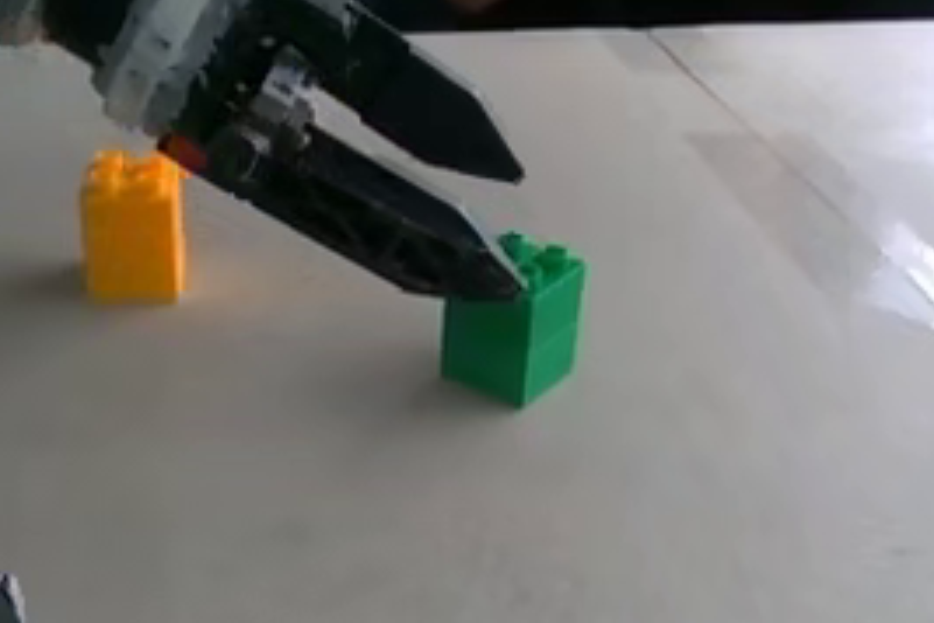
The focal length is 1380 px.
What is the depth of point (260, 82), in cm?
36.1
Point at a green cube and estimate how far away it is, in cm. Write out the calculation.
Location: (508, 351)
Opposite edges: (502, 402), (522, 235)
Apparent size = √((522 - 502)² + (402 - 235)²) = 168 px
Actual size ≈ 4.9 cm
Distance = focal length · actual size / apparent size = 1380 · 4.9 / 168 = 40.3 cm
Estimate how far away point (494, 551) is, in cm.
35.4
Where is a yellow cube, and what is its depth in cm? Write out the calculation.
Location: (134, 194)
Opposite edges: (132, 155), (132, 299)
Apparent size = 299 - 155 = 144 px
Actual size ≈ 4.6 cm
Distance = focal length · actual size / apparent size = 1380 · 4.6 / 144 = 44.1 cm
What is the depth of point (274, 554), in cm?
35.0
